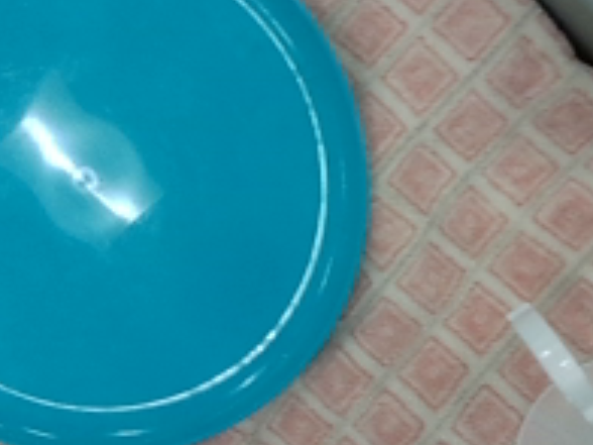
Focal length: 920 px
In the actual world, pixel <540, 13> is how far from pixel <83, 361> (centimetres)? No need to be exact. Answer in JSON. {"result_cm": 18}
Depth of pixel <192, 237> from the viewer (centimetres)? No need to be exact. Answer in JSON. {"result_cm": 29}
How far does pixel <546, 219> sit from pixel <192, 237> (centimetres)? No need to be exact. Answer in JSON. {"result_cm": 11}
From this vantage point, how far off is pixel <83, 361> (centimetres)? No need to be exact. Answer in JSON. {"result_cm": 30}
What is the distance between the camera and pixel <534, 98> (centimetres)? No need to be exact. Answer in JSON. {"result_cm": 28}
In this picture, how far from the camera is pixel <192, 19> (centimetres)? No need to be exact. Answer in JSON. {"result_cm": 28}
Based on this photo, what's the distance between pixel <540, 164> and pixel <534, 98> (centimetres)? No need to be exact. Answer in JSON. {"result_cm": 2}
